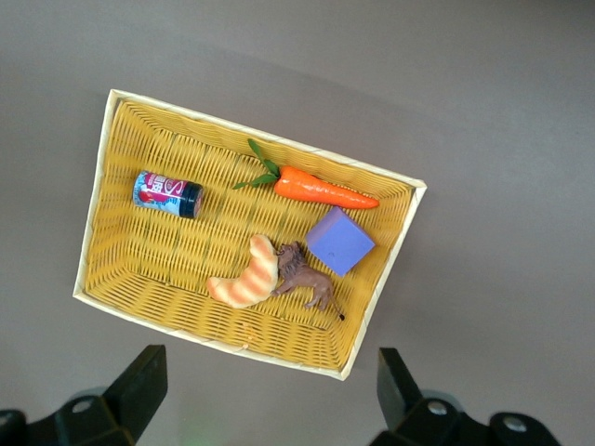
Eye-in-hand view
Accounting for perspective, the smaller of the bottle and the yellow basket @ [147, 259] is the bottle.
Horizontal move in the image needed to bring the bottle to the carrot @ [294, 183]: right.
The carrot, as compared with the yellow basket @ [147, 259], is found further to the right in the image.
